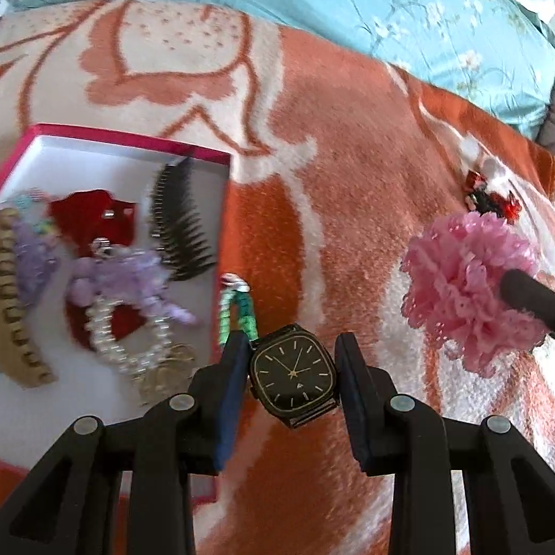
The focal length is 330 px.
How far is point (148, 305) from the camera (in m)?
0.20
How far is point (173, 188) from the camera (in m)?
0.26
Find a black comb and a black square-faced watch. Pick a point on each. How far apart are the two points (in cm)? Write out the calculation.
Black comb: pixel (179, 222), depth: about 24.2 cm
Black square-faced watch: pixel (295, 373), depth: about 10.8 cm
Offset across the image: about 10.9 cm
Depth offset = 24.2 - 10.8 = 13.4 cm
Distance = sqrt(offset across the image^2 + depth offset^2) = sqrt(10.9^2 + 13.4^2) = 17.3 cm
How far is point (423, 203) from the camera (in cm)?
37.7
